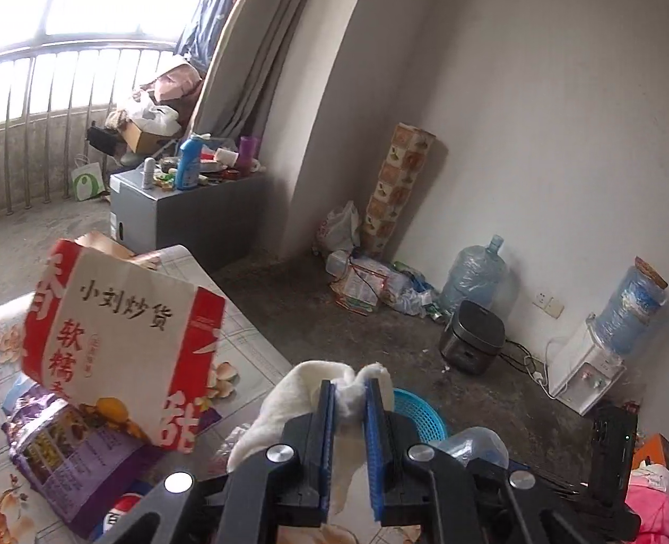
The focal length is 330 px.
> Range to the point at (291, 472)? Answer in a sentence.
It's 6.7 cm away.
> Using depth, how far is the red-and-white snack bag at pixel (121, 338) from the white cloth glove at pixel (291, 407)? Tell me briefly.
Around 15.8 cm, point to point.
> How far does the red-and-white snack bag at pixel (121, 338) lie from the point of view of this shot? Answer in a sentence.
The camera is 19.5 cm from the red-and-white snack bag at pixel (121, 338).
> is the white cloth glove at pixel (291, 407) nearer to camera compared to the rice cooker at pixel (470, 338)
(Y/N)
Y.
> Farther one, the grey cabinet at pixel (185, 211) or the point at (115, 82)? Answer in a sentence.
The point at (115, 82) is more distant.
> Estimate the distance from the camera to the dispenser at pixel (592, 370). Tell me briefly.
Roughly 110.3 cm from the viewpoint.
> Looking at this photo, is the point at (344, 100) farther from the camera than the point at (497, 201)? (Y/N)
N.
